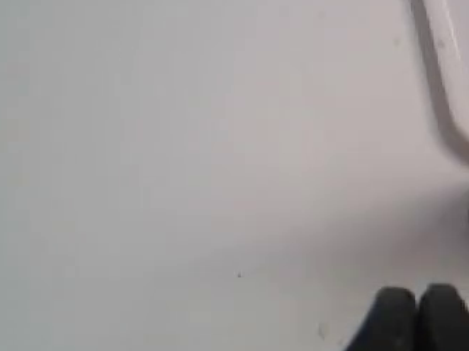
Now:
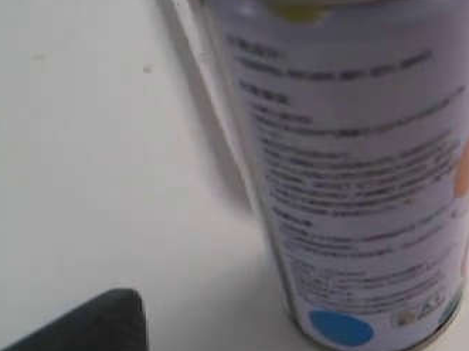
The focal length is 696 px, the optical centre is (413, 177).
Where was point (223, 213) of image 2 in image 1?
[438, 153]
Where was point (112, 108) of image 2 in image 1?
[372, 64]
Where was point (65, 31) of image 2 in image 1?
[345, 1]
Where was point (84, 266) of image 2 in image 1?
[347, 167]
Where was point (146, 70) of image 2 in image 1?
[397, 41]
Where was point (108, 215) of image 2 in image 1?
[364, 137]
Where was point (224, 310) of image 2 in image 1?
[432, 216]
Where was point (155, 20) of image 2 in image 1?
[406, 5]
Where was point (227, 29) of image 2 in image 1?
out of view
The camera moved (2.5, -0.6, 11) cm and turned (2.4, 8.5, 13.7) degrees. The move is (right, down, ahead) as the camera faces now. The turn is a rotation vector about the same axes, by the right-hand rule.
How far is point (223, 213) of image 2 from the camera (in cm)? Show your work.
Match in image 1: (438, 153)
Lens distortion: small
Corrected for the turn = (438, 153) rotated by (-2.4, -8.5, -13.7) degrees = (332, 189)
Disparity in x = 332 - 223 = 109 px
Pixels from centre = 332 - 413 = -81 px
Depth = (focal length * move right - pixels from centre * move ahead) / disparity = (696 * 2.5 - (-81) * 11) / 109 = (1740 - (-891)) / 109 = 2631 / 109 = 24.1 cm
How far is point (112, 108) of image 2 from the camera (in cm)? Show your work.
Match in image 1: (372, 64)
Lens distortion: small
Corrected for the turn = (372, 64) rotated by (-2.4, -8.5, -13.7) degrees = (245, 117)
Disparity in x = 245 - 112 = 133 px
Pixels from centre = 245 - 413 = -168 px
Depth = (focal length * move right - pixels from centre * move ahead) / disparity = (696 * 2.5 - (-168) * 11) / 133 = (1740 - (-1848)) / 133 = 3588 / 133 = 27.0 cm
